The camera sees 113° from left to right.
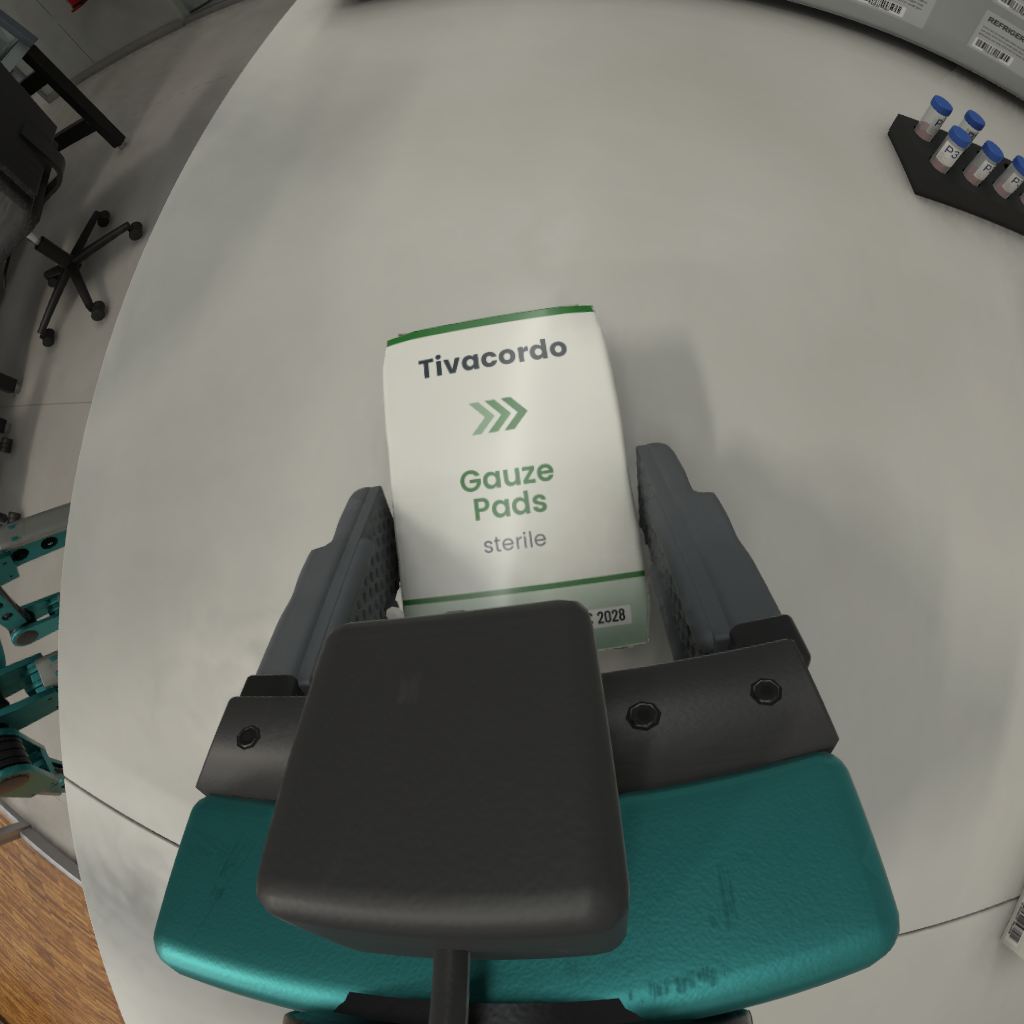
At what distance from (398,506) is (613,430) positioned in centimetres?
6.6

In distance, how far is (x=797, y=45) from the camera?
0.222 meters

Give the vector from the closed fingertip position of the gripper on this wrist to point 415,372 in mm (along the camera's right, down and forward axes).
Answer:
(-30, -40, -4)

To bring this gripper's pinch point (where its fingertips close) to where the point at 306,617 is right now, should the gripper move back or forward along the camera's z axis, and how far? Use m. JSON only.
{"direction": "back", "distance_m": 0.051}

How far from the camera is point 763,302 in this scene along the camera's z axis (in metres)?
0.200

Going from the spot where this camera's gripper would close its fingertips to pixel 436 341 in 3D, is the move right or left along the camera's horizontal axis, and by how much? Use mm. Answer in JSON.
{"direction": "left", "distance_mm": 24}

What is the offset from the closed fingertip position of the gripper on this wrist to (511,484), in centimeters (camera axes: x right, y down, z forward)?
(-0.1, -0.5, -1.2)

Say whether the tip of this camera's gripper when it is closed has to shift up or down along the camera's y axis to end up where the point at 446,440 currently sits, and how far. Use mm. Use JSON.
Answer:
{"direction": "up", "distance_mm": 18}

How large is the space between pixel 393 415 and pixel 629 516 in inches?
2.99

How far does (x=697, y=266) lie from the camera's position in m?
0.206

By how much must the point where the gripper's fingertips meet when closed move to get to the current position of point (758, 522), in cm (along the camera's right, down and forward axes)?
(9.7, 0.7, 3.0)

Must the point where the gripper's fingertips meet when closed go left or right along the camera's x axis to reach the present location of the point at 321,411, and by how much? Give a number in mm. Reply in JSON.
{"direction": "left", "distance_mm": 85}

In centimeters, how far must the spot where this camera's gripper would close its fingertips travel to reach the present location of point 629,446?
6.5

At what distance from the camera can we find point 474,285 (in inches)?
8.49

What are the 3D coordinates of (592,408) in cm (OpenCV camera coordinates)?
(2.3, -3.0, 14.6)

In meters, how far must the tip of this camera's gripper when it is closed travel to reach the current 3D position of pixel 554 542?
0.022

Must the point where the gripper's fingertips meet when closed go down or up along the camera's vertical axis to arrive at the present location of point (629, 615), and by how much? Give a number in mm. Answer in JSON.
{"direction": "down", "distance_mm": 31}

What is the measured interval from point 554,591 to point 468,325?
3.35 inches

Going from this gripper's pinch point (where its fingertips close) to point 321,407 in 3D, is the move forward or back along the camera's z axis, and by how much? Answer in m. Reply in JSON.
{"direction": "forward", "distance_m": 0.058}

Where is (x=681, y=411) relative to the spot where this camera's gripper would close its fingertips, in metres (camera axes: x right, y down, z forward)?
(0.068, -0.038, 0.040)
